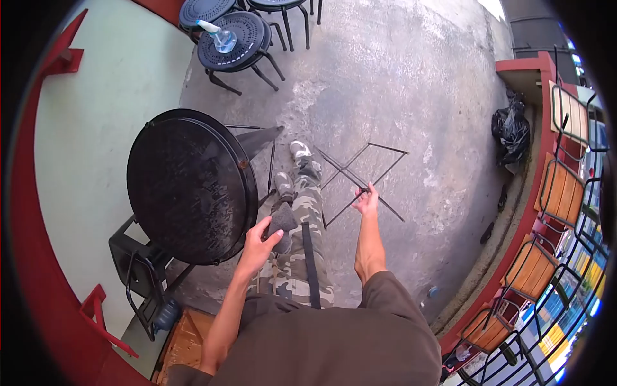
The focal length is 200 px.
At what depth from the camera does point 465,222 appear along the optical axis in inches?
56.28

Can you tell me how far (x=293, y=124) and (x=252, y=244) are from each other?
0.909 m

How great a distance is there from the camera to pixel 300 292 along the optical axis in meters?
0.460

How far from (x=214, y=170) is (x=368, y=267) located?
1.340ft

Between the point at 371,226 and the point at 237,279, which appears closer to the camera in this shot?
the point at 237,279

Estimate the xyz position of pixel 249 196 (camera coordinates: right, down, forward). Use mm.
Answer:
(-156, -10, 466)

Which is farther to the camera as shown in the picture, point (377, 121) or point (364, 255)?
point (377, 121)

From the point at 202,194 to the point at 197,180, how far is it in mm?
38

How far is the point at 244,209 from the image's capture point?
1.526 feet

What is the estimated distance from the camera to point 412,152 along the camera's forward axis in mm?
1196

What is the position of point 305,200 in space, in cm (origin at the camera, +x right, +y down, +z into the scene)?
(-2.7, 0.1, 74.7)

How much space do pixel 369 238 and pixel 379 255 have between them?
0.072 metres

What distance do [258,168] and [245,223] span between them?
750mm

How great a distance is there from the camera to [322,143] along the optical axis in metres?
1.145

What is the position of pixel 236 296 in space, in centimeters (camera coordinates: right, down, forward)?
(-14.8, 18.4, 33.0)

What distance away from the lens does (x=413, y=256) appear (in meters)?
1.527

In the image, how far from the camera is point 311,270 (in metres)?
0.510

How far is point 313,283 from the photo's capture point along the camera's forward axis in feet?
1.570

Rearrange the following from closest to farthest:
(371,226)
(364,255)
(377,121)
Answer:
(364,255) → (371,226) → (377,121)

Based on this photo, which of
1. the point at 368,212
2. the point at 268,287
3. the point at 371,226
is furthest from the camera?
the point at 368,212

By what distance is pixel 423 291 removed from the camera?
1699 mm

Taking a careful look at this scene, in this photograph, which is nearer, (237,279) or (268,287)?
(237,279)

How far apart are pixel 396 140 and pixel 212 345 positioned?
132.9 cm
